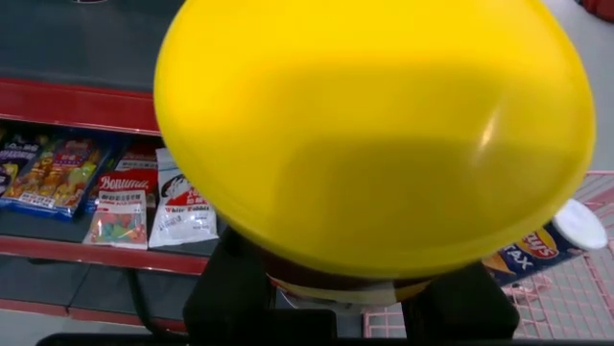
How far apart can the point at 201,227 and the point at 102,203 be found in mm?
220

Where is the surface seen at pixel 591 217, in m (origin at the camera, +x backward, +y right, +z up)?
(-0.383, 0.349, -0.052)

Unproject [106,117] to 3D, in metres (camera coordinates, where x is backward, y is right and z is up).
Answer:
(-0.300, -0.186, 0.054)

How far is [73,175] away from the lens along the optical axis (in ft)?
2.298

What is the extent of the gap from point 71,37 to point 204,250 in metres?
0.430

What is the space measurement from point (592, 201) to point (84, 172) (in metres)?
1.036

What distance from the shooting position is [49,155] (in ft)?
2.381

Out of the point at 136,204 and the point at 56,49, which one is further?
the point at 136,204

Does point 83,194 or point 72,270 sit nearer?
point 83,194

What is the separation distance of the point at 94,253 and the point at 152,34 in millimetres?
504

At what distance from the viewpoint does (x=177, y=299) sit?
973mm

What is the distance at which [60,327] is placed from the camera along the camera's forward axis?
3.187ft

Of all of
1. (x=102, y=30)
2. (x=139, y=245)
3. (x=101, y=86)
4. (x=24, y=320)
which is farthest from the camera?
(x=24, y=320)

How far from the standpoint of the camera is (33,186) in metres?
0.680

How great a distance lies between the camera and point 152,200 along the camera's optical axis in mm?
677

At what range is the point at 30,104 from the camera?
0.995ft

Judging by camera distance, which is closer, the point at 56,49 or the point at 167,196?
the point at 56,49

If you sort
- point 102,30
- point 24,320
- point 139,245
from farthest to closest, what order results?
1. point 24,320
2. point 139,245
3. point 102,30

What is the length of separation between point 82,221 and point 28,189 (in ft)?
0.447

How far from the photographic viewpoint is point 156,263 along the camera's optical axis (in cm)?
65.8

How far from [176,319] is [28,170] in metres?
0.552

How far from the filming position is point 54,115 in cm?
30.5

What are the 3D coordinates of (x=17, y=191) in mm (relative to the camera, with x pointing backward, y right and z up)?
(-673, -602, -35)
